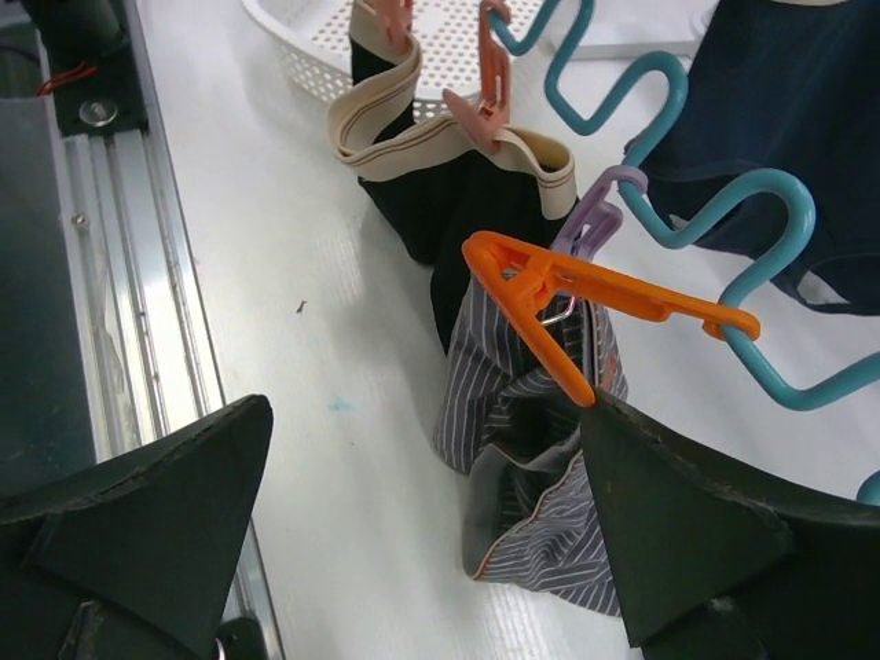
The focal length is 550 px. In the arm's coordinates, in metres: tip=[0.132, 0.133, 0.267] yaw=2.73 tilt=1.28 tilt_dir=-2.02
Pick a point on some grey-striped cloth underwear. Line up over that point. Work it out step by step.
Grey-striped cloth underwear: pixel (509, 429)
Where the gripper would land: (395, 504)
Error right in the picture ≈ 0.075 m
Error up in the picture ≈ 0.046 m
Picture right, in the arm's axes = (cos(yaw), sin(yaw)) = (cos(2.73), sin(2.73)) = (-0.916, 0.400)
Picture up, in the arm's axes = (-sin(yaw), cos(yaw)) = (-0.400, -0.916)
Move = error right * picture right + error up * picture up = 0.075 * (-0.916, 0.400) + 0.046 * (-0.400, -0.916) = (-0.087, -0.012) m
Goal = tip + move = (0.132, 0.133) + (-0.087, -0.012) = (0.045, 0.121) m
Distance to move = sqrt((-0.087)^2 + (-0.012)^2) = 0.088 m
Lined up before moving (within 0.02 m)? 0.088 >= 0.02, so no
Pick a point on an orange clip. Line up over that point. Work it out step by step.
Orange clip: pixel (547, 274)
Where the gripper would land: (395, 504)
Error right in the picture ≈ 0.031 m
Error up in the picture ≈ 0.030 m
Picture right, in the arm's axes = (cos(yaw), sin(yaw)) = (cos(2.73), sin(2.73)) = (-0.916, 0.400)
Picture up, in the arm's axes = (-sin(yaw), cos(yaw)) = (-0.400, -0.916)
Move = error right * picture right + error up * picture up = 0.031 * (-0.916, 0.400) + 0.030 * (-0.400, -0.916) = (-0.040, -0.015) m
Goal = tip + move = (0.132, 0.133) + (-0.040, -0.015) = (0.092, 0.118) m
Distance to move = sqrt((-0.040)^2 + (-0.015)^2) = 0.043 m
Lined up before moving (within 0.02 m)? 0.043 >= 0.02, so no
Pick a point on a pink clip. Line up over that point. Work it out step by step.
Pink clip: pixel (402, 21)
Where the gripper would land: (395, 504)
Error right in the picture ≈ -0.009 m
Error up in the picture ≈ 0.241 m
Picture right, in the arm's axes = (cos(yaw), sin(yaw)) = (cos(2.73), sin(2.73)) = (-0.916, 0.400)
Picture up, in the arm's axes = (-sin(yaw), cos(yaw)) = (-0.400, -0.916)
Move = error right * picture right + error up * picture up = -0.009 * (-0.916, 0.400) + 0.241 * (-0.400, -0.916) = (-0.088, -0.224) m
Goal = tip + move = (0.132, 0.133) + (-0.088, -0.224) = (0.044, -0.091) m
Distance to move = sqrt((-0.088)^2 + (-0.224)^2) = 0.241 m
Lined up before moving (within 0.02 m)? 0.241 >= 0.02, so no
